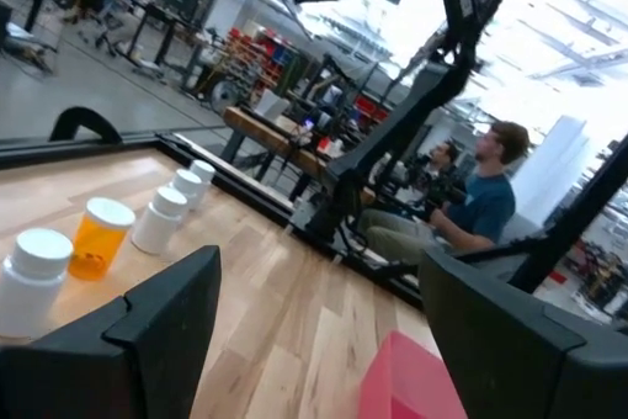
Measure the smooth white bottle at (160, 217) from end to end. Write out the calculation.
Real size ≈ 7.9 cm
Edges: (143, 251), (175, 190)
Size in pixels = √((175 - 143)² + (251 - 190)²) = 69 px
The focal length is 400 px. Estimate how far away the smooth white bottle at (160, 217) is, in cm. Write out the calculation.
Depth = focal length · real size / size in pixels = 400 · 7.9 / 69 = 45.8 cm
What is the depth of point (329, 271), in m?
0.70
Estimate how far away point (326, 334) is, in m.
0.50
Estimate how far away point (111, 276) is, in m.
0.39
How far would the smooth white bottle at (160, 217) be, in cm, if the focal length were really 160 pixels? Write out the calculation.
Depth = focal length · real size / size in pixels = 160 · 7.9 / 69 = 18.3 cm
